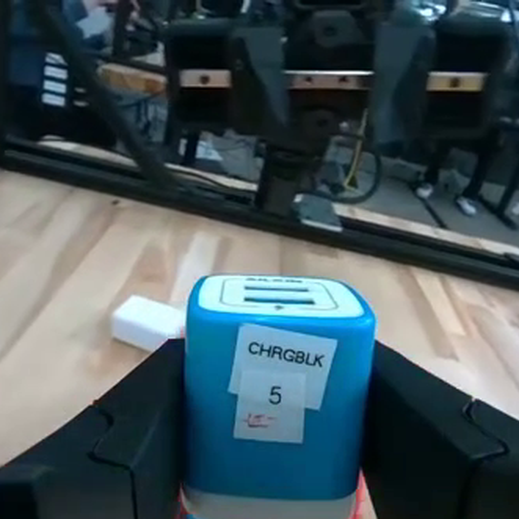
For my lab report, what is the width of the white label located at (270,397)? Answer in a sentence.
The span of the white label located at (270,397) from edge to edge is 0.011 m.
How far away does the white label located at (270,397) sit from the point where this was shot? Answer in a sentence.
The image puts the white label located at (270,397) at a depth of 0.086 m.
